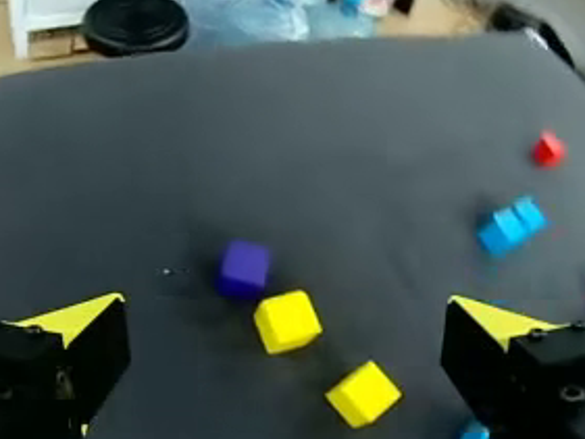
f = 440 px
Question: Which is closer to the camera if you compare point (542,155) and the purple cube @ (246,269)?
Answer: the purple cube @ (246,269)

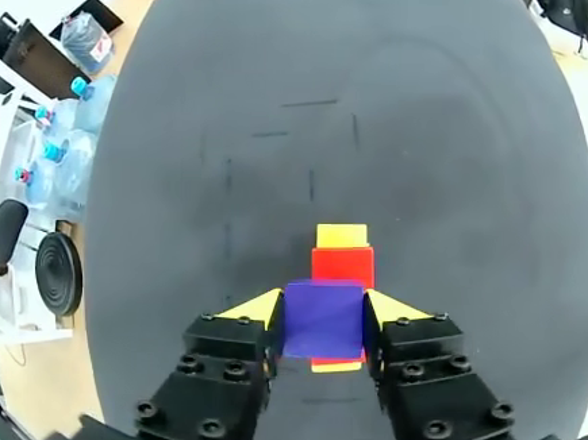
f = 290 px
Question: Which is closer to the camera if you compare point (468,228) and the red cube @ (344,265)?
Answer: the red cube @ (344,265)

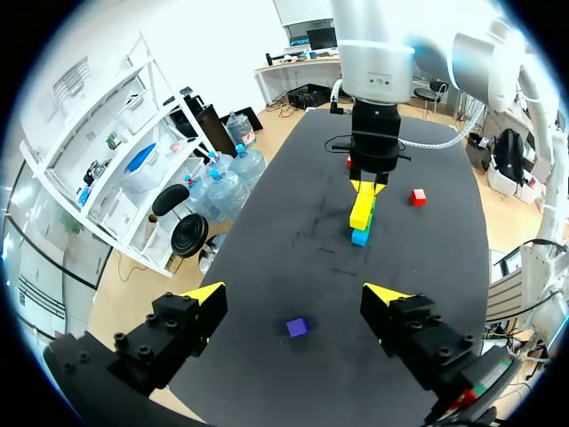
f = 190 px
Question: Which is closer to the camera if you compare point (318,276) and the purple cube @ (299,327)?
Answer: the purple cube @ (299,327)

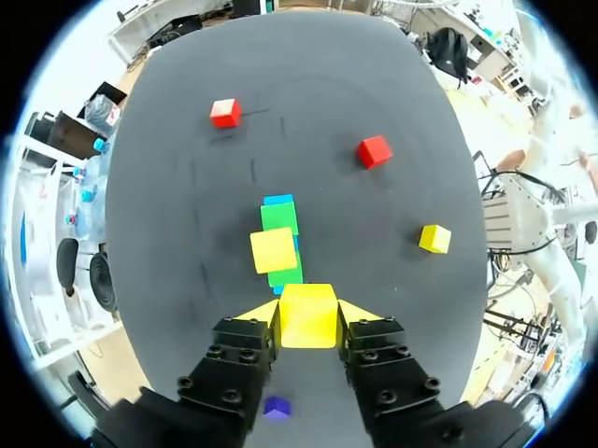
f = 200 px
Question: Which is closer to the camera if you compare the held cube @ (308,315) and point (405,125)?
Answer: the held cube @ (308,315)

